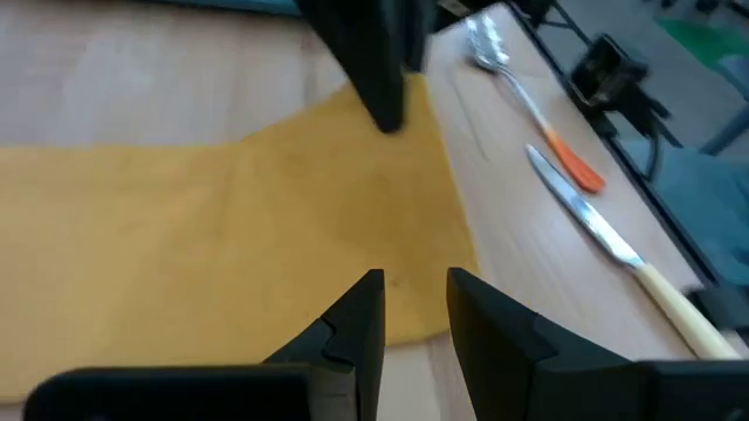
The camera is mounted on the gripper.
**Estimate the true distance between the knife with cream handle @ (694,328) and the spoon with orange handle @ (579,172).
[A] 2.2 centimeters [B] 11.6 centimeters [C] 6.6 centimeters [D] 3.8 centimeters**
[B] 11.6 centimeters

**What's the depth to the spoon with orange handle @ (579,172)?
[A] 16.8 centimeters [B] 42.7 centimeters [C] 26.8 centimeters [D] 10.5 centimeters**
[C] 26.8 centimeters

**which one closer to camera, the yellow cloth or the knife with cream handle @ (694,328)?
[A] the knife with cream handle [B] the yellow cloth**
[B] the yellow cloth

